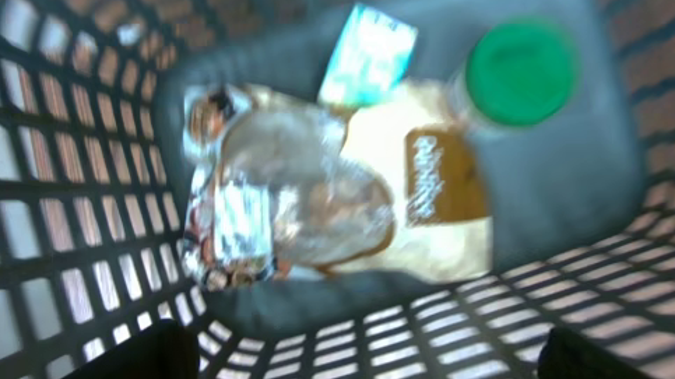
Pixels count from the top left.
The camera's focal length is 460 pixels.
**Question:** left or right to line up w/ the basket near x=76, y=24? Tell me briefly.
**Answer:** Compared with the jaws, the basket near x=76, y=24 is off to the left.

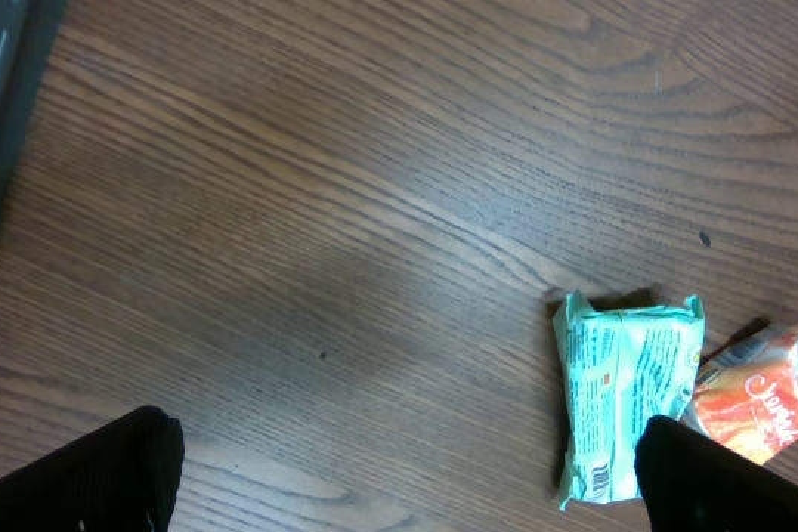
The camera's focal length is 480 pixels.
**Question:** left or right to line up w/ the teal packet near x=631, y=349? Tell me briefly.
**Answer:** Compared with the jaws, the teal packet near x=631, y=349 is off to the right.

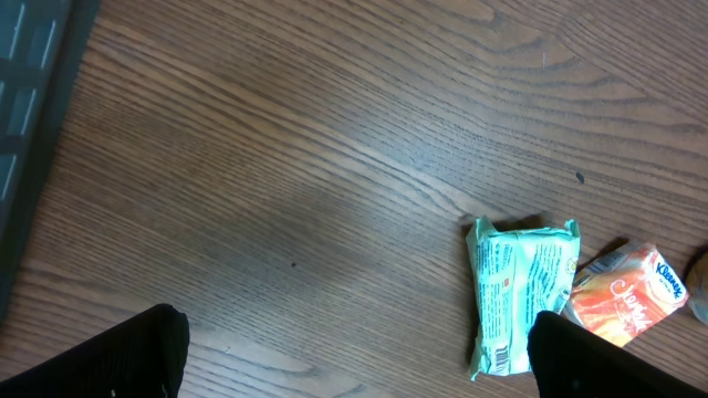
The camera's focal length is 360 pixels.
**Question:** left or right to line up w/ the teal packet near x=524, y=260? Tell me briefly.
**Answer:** Compared with the jaws, the teal packet near x=524, y=260 is off to the right.

